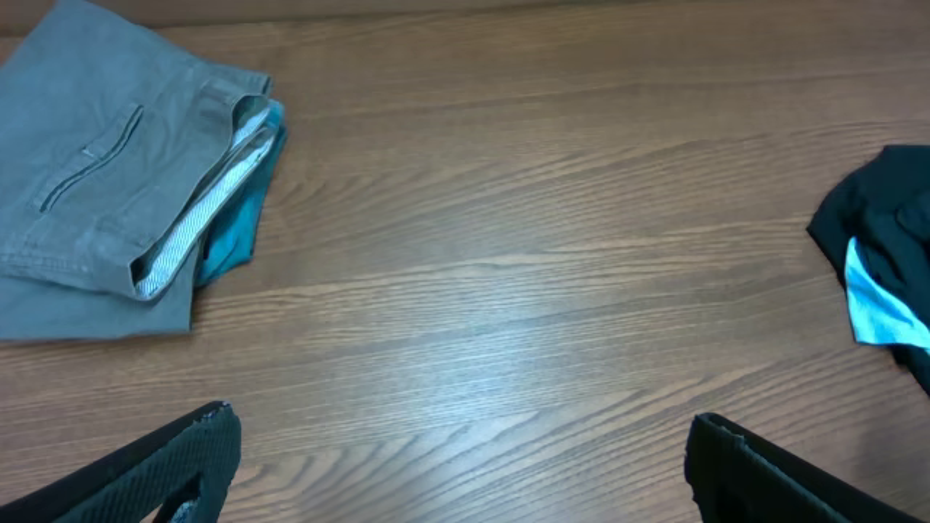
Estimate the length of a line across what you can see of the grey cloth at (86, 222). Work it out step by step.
True span ≈ 29.4 cm
Edge pixels: (48, 338), (150, 32)
Span in pixels = √((150 − 48)² + (338 − 32)²) = 323 px
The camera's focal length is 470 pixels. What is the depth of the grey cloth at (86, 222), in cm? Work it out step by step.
Depth = focal length × true span / span in pixels = 470 × 29.4 / 323 = 42.8 cm
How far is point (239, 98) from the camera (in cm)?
41.3
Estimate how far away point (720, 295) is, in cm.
51.7
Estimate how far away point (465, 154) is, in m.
0.56
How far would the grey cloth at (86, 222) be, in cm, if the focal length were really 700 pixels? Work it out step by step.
Depth = focal length × true span / span in pixels = 700 × 29.4 / 323 = 63.7 cm
